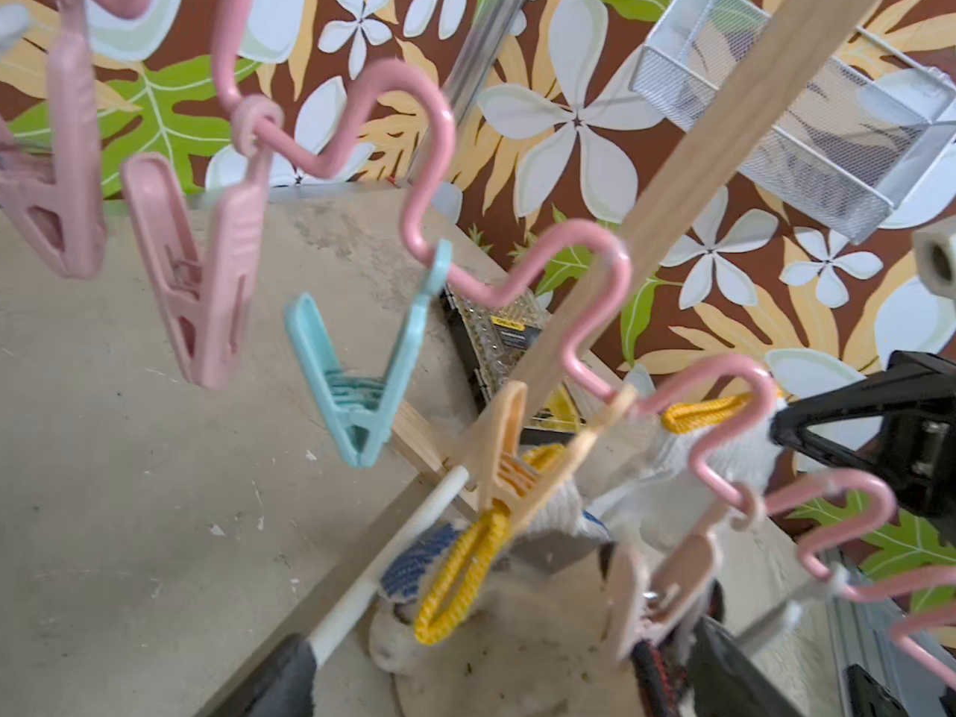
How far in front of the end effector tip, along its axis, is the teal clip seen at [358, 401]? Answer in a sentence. To be level with the teal clip seen at [358, 401], the gripper must still advance 2.3in.
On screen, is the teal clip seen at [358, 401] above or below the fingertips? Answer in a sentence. In the photo, the teal clip seen at [358, 401] is above the fingertips.
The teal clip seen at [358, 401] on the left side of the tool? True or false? True.
